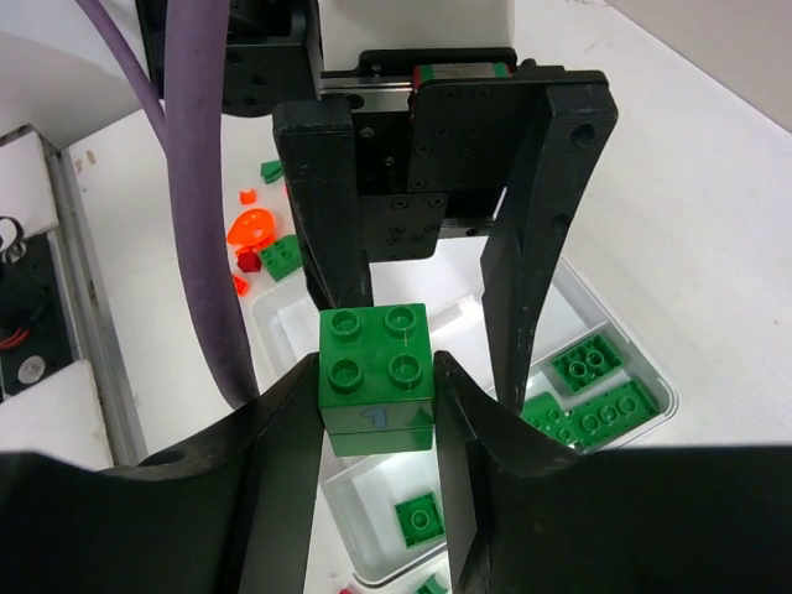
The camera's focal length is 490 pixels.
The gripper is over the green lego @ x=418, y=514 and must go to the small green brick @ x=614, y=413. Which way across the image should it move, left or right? Right
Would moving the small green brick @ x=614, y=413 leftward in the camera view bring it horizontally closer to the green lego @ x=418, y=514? Yes
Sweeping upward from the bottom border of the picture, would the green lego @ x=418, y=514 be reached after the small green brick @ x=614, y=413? No
